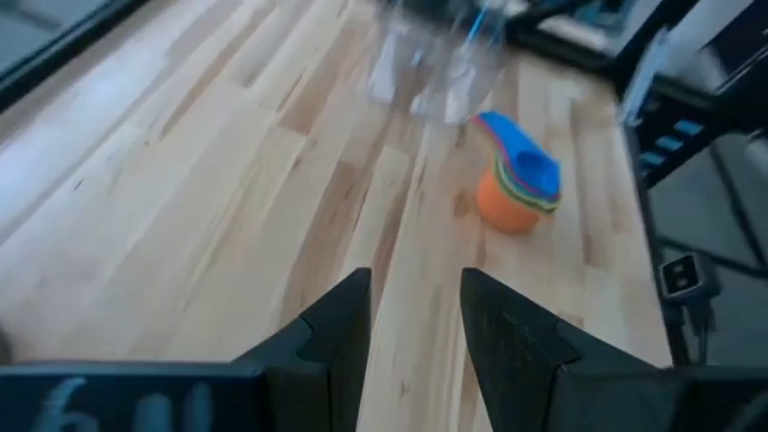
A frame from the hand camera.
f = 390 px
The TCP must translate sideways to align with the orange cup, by 11.9 centimeters to the right.
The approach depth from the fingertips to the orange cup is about 30.5 centimeters.
